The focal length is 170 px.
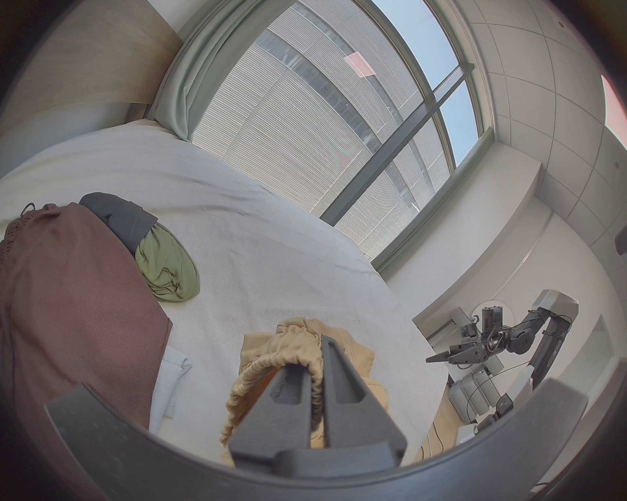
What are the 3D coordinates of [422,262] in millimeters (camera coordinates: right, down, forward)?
(1328, 144, 1846)

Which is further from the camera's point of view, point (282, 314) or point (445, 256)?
point (445, 256)

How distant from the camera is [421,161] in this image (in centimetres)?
151.8

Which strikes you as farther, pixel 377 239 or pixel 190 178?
pixel 377 239

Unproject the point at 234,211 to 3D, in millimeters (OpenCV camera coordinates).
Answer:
(-269, -134, 542)

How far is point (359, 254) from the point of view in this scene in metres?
1.44

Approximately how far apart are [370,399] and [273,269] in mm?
434

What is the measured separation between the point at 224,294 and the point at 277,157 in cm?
114.1

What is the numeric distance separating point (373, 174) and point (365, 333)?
4.343 feet

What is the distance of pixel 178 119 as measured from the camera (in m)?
0.60

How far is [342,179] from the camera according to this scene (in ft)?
4.80

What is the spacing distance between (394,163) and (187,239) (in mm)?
1738

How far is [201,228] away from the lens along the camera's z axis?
0.37 metres

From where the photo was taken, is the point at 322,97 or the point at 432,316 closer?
the point at 322,97

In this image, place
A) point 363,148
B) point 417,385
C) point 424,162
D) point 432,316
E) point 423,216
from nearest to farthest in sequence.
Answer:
point 417,385 < point 363,148 < point 424,162 < point 423,216 < point 432,316

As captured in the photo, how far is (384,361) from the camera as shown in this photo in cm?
45.9

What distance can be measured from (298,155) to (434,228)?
5.961 ft

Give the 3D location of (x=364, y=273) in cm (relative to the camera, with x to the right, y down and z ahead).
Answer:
(34.2, 15.1, 108.8)

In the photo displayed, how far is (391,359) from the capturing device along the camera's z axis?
48.7cm

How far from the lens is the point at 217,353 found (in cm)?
20.7

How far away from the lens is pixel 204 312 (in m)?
0.24

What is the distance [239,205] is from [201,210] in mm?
201

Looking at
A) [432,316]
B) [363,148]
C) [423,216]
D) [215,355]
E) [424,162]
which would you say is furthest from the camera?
[432,316]
